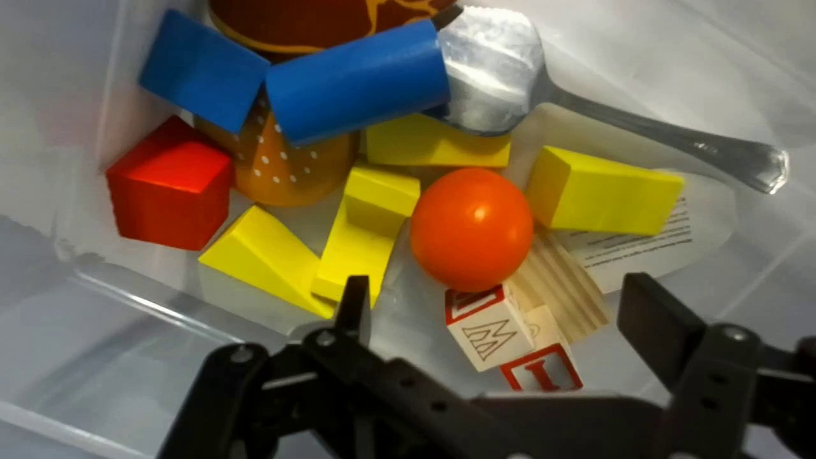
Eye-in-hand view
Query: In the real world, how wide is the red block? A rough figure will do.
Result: 4 centimeters
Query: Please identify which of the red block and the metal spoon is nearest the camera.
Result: The red block
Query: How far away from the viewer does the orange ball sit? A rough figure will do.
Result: 18 centimeters
